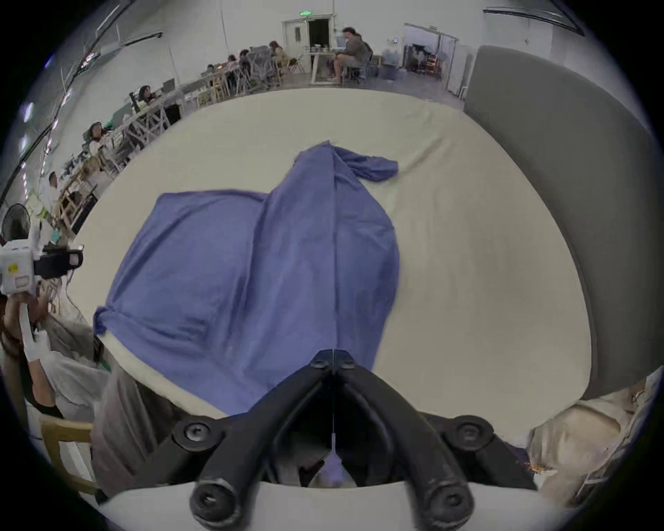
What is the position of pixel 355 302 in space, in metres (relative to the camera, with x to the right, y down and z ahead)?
(0.030, 0.046, 0.242)

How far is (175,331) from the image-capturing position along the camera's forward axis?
0.703 ft

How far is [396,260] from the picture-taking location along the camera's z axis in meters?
0.268

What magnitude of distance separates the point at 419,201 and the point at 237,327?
364 millimetres

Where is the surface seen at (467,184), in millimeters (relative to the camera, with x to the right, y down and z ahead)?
(319, -191, 366)

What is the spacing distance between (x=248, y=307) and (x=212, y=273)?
0.268 feet

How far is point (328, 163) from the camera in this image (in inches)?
13.87

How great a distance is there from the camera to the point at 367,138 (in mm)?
457

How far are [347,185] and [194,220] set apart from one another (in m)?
0.308

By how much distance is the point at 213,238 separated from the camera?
0.968 feet

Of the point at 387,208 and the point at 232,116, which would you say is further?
the point at 232,116

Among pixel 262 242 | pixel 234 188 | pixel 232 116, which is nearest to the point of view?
pixel 262 242

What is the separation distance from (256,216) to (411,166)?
349mm

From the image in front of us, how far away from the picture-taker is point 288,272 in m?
0.265

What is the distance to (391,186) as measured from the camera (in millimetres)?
350

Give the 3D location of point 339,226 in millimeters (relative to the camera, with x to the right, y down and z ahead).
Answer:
(11, -60, 294)

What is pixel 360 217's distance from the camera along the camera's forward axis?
0.306m

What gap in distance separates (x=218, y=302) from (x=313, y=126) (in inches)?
21.95

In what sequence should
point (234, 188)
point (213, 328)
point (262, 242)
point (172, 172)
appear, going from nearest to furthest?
point (213, 328) → point (262, 242) → point (234, 188) → point (172, 172)

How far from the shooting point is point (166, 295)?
242mm

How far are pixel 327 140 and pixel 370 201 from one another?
0.847 feet

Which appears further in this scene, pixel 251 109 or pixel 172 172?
pixel 251 109

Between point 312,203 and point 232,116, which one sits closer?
point 312,203
